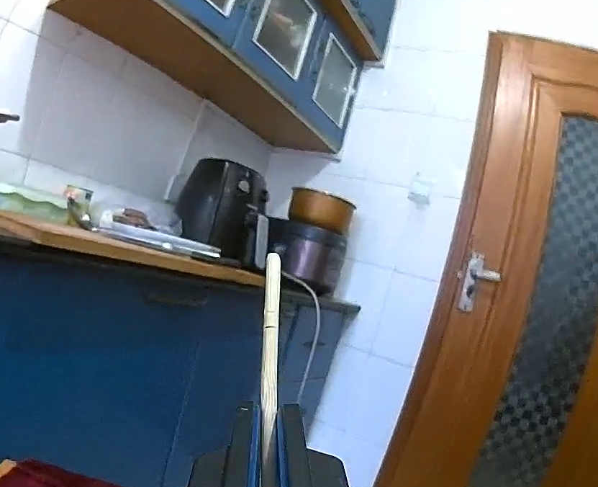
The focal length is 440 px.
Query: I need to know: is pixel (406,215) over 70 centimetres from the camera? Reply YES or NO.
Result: YES
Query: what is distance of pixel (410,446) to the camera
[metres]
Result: 1.261 metres
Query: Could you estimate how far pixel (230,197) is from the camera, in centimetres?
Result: 115.1 centimetres
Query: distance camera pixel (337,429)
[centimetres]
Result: 146.9 centimetres
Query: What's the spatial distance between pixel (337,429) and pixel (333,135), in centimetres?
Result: 105.3 centimetres
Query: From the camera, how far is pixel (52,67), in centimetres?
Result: 91.6 centimetres
